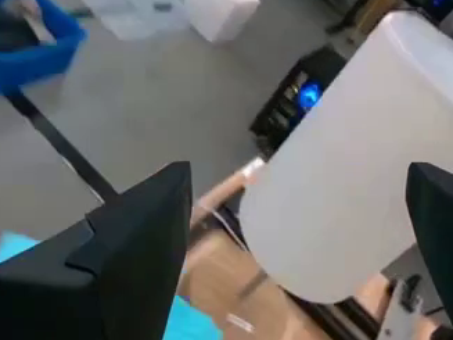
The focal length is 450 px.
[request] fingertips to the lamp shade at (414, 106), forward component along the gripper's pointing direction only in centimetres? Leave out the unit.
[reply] 21.6
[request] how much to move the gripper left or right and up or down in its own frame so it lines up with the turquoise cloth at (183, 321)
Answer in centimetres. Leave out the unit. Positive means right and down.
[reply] -8.9, +30.1
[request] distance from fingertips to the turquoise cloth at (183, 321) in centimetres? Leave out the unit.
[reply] 40.1
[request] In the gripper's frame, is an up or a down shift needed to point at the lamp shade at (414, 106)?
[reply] down
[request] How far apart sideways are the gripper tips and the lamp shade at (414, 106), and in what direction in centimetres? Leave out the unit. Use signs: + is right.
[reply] +10.3
